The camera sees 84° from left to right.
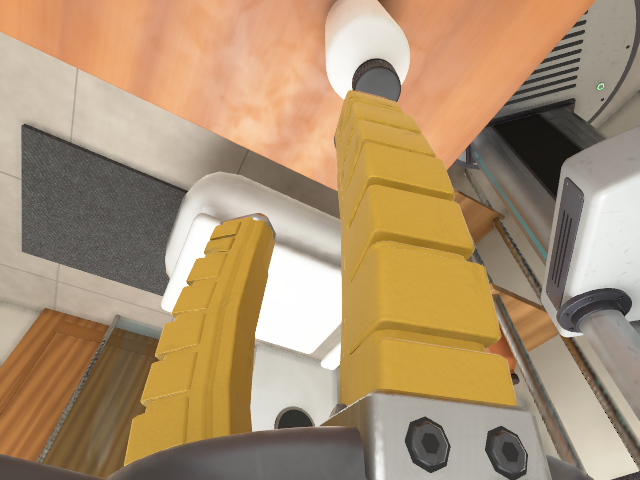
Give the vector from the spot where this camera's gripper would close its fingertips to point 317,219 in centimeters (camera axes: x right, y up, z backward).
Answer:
(-1.3, 5.4, -97.4)

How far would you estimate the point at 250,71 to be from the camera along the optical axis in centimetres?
38.0

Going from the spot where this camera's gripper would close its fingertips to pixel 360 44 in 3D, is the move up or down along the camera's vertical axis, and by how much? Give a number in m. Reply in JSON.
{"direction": "up", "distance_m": 0.115}

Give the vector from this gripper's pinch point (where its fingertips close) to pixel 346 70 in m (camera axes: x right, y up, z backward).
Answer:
(0.012, 0.102, -0.095)

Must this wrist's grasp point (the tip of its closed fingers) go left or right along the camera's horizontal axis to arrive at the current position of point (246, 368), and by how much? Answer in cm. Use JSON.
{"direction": "left", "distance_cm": 2.6}

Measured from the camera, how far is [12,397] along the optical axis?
1659 mm

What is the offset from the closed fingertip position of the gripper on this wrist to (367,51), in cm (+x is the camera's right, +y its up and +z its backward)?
(2.5, 10.9, -8.4)

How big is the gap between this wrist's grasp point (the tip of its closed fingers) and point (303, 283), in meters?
0.907

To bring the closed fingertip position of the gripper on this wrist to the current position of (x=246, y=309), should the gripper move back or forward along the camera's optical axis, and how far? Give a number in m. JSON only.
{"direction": "back", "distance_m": 0.028}

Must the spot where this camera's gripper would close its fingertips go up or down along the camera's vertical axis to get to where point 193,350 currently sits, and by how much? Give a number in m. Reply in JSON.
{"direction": "down", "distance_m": 0.040}

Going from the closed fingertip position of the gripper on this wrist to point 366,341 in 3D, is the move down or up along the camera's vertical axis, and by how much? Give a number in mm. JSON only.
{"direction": "down", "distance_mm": 24}

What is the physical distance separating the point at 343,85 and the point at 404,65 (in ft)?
0.142

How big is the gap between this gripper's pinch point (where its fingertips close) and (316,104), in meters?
0.298

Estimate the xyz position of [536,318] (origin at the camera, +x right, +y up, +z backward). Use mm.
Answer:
(502, -182, -828)

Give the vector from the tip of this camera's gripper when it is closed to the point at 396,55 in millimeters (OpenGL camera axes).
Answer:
(45, 111, -92)

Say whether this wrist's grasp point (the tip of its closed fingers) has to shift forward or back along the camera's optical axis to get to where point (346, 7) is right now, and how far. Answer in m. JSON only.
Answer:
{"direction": "forward", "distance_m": 0.139}

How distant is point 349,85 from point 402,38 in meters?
0.047

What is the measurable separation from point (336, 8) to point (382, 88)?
5.94 inches

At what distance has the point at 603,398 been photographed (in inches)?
27.94

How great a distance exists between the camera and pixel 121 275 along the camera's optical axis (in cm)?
177.7
